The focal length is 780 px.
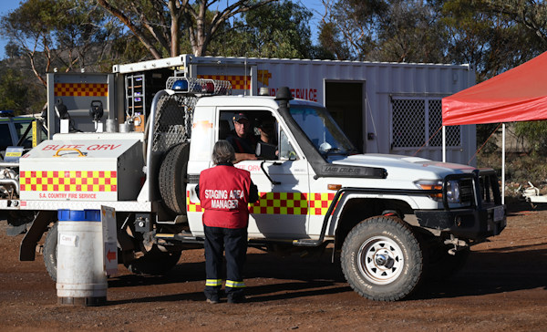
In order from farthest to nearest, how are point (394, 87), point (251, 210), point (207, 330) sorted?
point (394, 87)
point (251, 210)
point (207, 330)

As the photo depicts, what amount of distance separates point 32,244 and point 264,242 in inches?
118

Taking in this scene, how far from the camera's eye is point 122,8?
2872cm

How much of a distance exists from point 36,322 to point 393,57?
32450 millimetres

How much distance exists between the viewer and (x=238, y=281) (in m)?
7.79

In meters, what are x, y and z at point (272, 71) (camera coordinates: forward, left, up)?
(13.87, 0.02, 1.68)

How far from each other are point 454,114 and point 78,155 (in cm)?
503

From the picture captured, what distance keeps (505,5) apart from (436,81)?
18.4 meters

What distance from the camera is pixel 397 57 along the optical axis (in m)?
37.7

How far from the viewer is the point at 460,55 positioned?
1375 inches

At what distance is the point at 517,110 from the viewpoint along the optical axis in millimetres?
9500

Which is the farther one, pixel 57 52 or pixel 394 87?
pixel 57 52

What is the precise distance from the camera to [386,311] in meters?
7.16

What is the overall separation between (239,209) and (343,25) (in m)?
35.4

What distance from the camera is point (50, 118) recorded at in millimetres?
13812

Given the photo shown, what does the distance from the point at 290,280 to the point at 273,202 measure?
5.90 ft

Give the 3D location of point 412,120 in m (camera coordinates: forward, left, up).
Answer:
(15.38, -2.75, 0.89)

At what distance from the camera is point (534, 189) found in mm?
16016

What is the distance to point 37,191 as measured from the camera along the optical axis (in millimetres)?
8875

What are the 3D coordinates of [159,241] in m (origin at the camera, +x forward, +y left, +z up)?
(8.74, 1.29, -0.85)

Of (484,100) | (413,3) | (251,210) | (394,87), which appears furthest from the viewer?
(413,3)

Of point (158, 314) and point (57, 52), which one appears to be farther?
point (57, 52)
